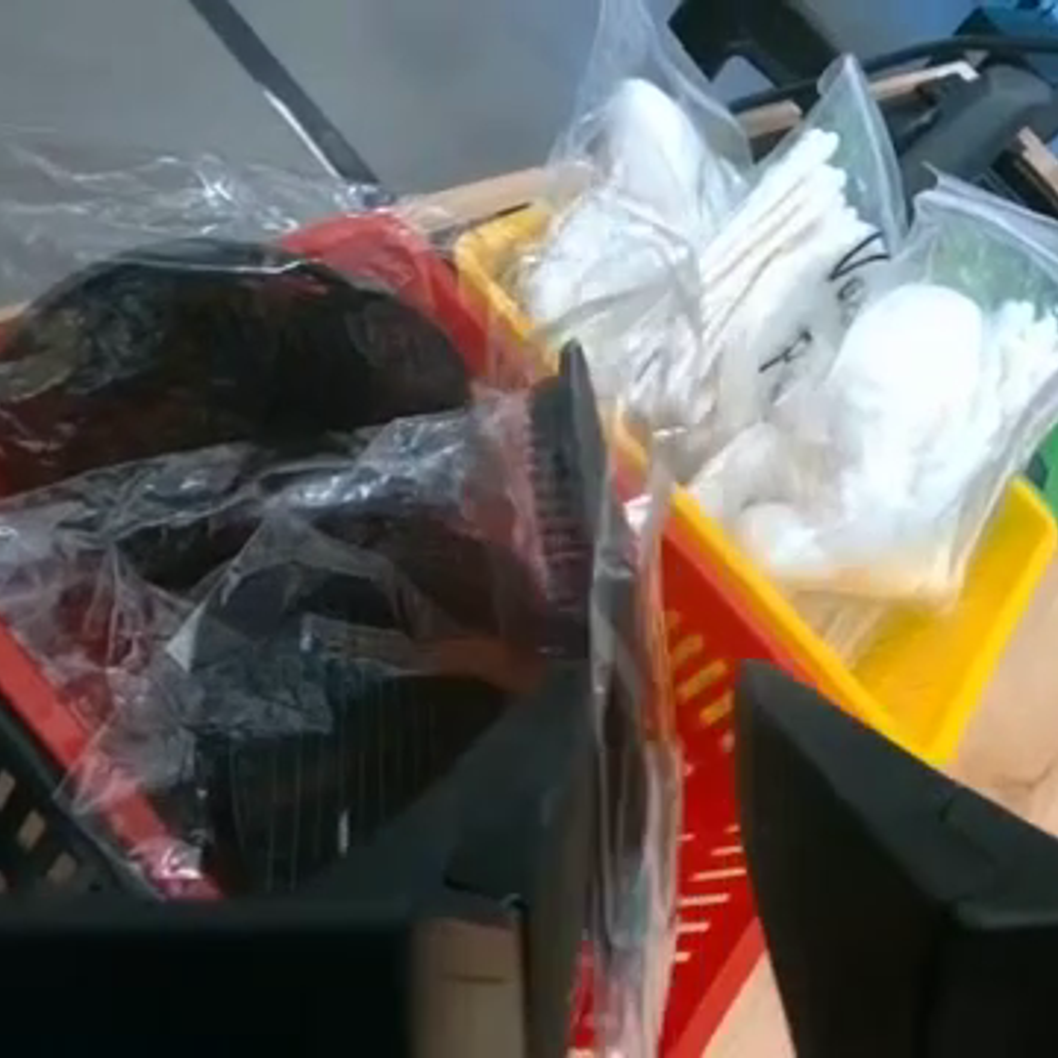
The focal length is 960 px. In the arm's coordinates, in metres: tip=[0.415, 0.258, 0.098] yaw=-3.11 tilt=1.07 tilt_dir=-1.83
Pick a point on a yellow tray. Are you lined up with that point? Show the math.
Yellow tray: pixel (918, 648)
Spot straight below the gripper: (394, 923)
Gap right in the picture ~ 0.118 m
Gap up in the picture ~ 0.074 m
Picture right, in the arm's axes = (cos(yaw), sin(yaw)) = (cos(-3.11), sin(-3.11)) = (-1.000, -0.032)
Picture up, in the arm's axes = (-sin(yaw), cos(yaw)) = (0.032, -1.000)
Move = gap right * picture right + gap up * picture up = 0.118 * (-1.000, -0.032) + 0.074 * (0.032, -1.000) = (-0.116, -0.078) m
New position = tip + move = (0.415, 0.258) + (-0.116, -0.078) = (0.299, 0.180) m
Distance to move = sqrt((-0.116)**2 + (-0.078)**2) = 0.140 m
Lined up (within 0.02 m)? 0.140 >= 0.02, so no
